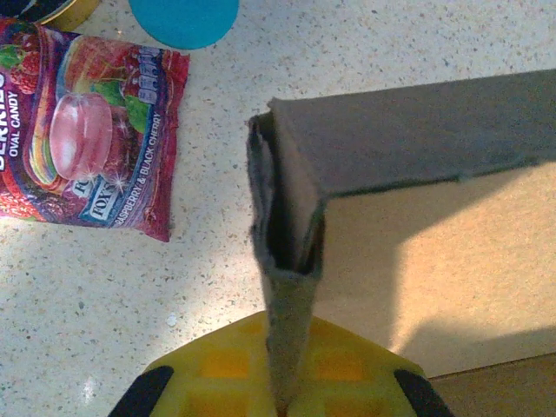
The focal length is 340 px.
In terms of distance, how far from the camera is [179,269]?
9.79 inches

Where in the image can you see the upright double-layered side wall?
(287, 261)

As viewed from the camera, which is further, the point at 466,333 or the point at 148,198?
the point at 148,198

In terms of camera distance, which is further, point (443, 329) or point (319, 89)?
point (319, 89)

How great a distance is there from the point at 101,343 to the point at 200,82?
0.202 m

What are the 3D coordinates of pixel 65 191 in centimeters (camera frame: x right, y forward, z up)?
(-12.7, 20.0, 1.0)

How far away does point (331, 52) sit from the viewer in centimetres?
25.3

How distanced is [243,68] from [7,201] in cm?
17.2

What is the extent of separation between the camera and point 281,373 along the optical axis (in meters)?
0.061

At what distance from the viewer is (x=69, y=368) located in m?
0.242

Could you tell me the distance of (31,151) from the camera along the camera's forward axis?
190 millimetres

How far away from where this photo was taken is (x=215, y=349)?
0.231ft

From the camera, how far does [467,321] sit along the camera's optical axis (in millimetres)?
140

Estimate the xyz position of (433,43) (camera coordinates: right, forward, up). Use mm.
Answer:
(124, 266, 131)

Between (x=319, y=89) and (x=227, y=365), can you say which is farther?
(x=319, y=89)

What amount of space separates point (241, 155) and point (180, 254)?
85 mm

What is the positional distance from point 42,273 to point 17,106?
0.114 meters

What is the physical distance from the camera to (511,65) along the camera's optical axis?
279mm
